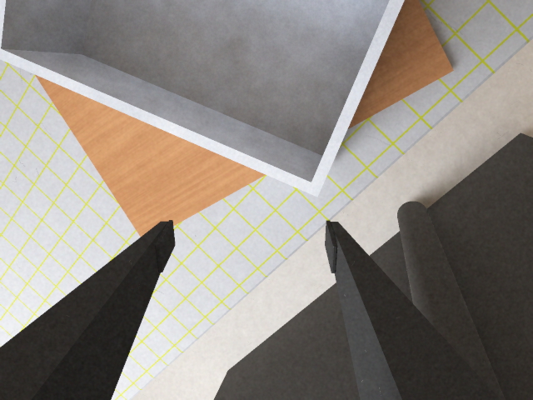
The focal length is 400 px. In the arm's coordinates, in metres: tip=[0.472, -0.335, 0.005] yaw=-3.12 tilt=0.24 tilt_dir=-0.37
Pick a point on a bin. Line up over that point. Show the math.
Bin: at (215, 69)
Going straight down, the gripper lands at: (288, 181)
Error right in the picture ≈ -0.073 m
Error up in the picture ≈ 0.065 m
Picture right, in the arm's axes = (cos(yaw), sin(yaw)) = (cos(-3.12), sin(-3.12)) = (-1.000, -0.022)
Picture up, in the arm's axes = (-sin(yaw), cos(yaw)) = (0.022, -1.000)
Move = error right × picture right + error up × picture up = -0.073 × (-1.000, -0.022) + 0.065 × (0.022, -1.000) = (0.074, -0.063) m
Target = tip + move = (0.472, -0.335) + (0.074, -0.063) = (0.546, -0.398) m
Length of the move = √(0.074² + (-0.063)²) = 0.097 m
Lined up before moving (within 0.02 m)? 0.097 ≥ 0.02, so no
